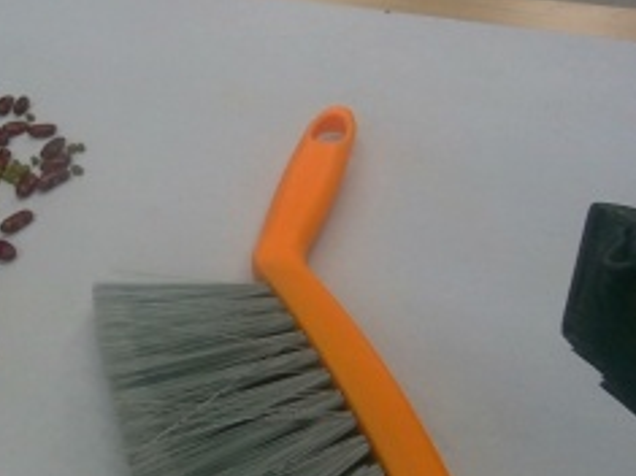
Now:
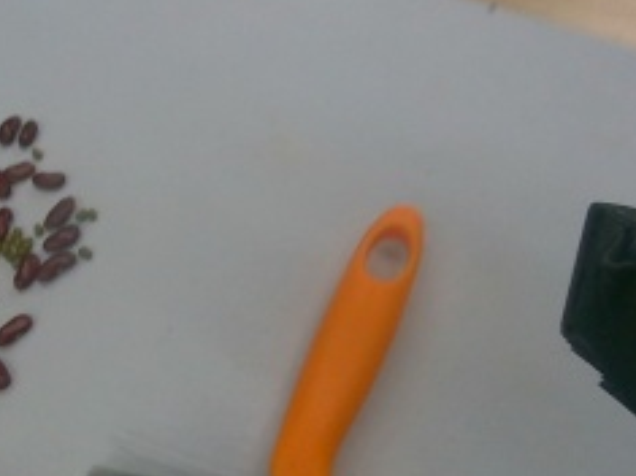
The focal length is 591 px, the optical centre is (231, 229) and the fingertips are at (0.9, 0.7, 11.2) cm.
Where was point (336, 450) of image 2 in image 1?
[311, 243]
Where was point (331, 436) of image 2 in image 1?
[302, 232]
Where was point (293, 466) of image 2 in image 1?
[273, 248]
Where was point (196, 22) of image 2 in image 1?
[158, 35]
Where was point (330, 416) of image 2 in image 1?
[300, 219]
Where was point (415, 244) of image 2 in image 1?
[350, 125]
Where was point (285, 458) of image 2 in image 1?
[265, 246]
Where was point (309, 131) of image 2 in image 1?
[257, 81]
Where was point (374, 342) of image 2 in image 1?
[328, 173]
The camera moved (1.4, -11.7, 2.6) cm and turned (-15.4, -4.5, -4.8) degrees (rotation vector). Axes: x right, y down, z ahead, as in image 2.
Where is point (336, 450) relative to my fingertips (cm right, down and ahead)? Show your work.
Same point in image 1: (311, 243)
Lens distortion: small
Without the rotation = (311, 243) rotated by (15.4, 4.5, 4.8) degrees = (368, 89)
Shift in y = 89 − 450 = -361 px
Pixels from centre = 89 − 229 = -140 px
Depth = (focal length × move down − pixels from centre × move ahead) / shift = (591 × (-11.7) − (-140) × 2.6) / (-361) = (-6914.7 − (-364)) / (-361) = -6550.7 / (-361) = 18.1 cm
Right of the camera = (x − centre x) × depth / focal length = (336 − 231) × 18.1 / 591 = 3.2 cm
Down from the camera = (y − centre y) × depth / focal length = (450 − 229) × 18.1 / 591 = 6.8 cm
From the fingertips = (right, down, depth) − fingertips = (3.2, 6.8, 18.1) − (0.9, 0.7, 11.2) = (2.3, 6.1, 6.9) cm
Between the fingers? no
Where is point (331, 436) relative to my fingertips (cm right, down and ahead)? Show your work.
Same point in image 1: (302, 232)
Lens distortion: small
Without the rotation = (302, 232) rotated by (15.4, 4.5, 4.8) degrees = (360, 77)
Shift in y = 77 − 436 = -359 px
Pixels from centre = 77 − 229 = -152 px
Depth = (focal length × move down − pixels from centre × move ahead) / shift = (591 × (-11.7) − (-152) × 2.6) / (-359) = (-6914.7 − (-395.2)) / (-359) = -6519.5 / (-359) = 18.2 cm
Right of the camera = (x − centre x) × depth / focal length = (331 − 231) × 18.2 / 591 = 3.1 cm
Down from the camera = (y − centre y) × depth / focal length = (436 − 229) × 18.2 / 591 = 6.4 cm
From the fingertips = (right, down, depth) − fingertips = (3.1, 6.4, 18.2) − (0.9, 0.7, 11.2) = (2.2, 5.7, 7.0) cm
Between the fingers? no
